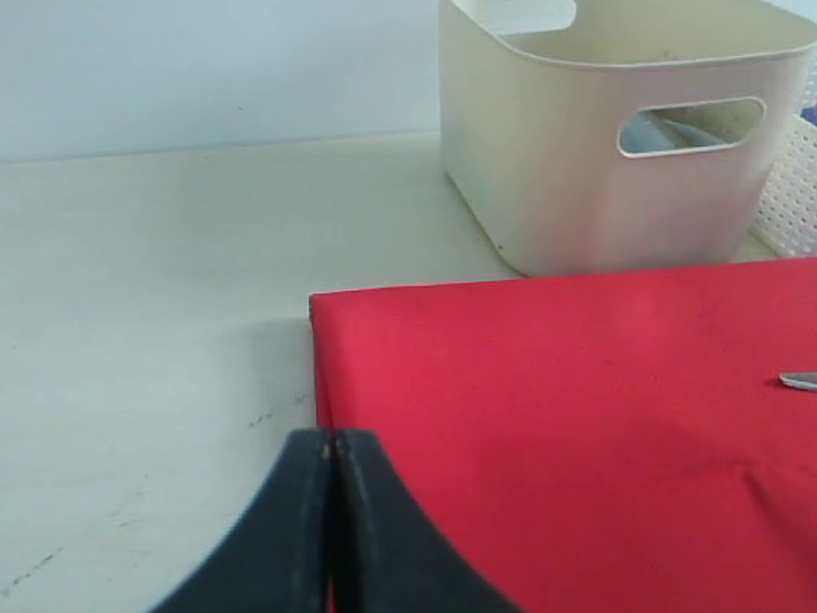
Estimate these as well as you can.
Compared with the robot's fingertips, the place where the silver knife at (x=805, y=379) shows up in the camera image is higher.
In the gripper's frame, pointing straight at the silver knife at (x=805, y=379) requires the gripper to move down.
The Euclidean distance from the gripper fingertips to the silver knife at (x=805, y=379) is 34.8 centimeters.
